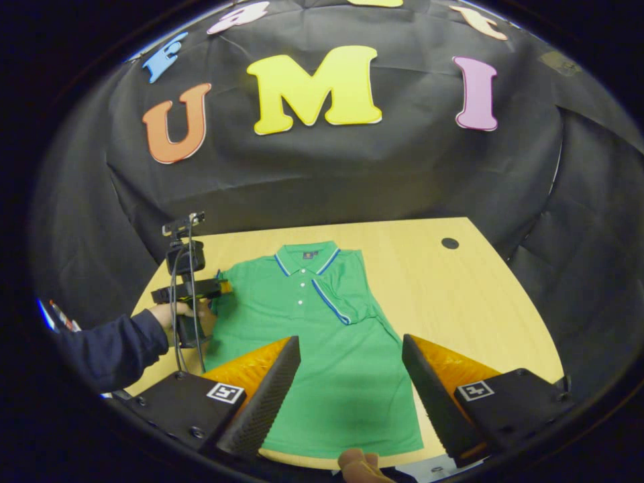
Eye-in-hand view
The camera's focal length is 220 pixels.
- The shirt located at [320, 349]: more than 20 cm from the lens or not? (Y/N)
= Y
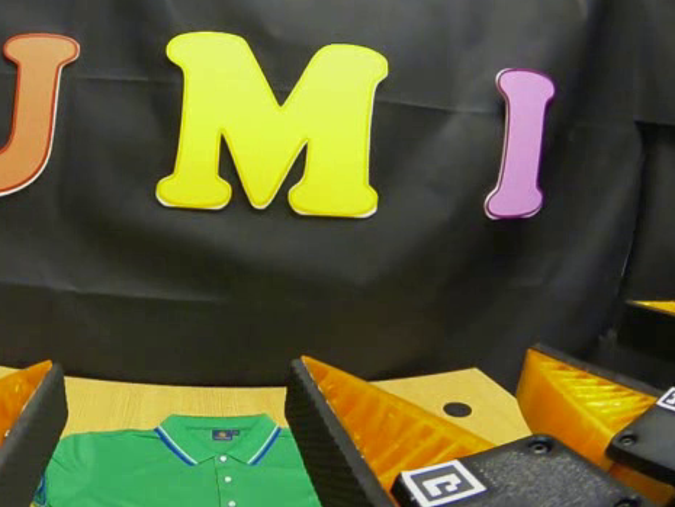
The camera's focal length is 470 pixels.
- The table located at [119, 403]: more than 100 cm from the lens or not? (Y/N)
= N
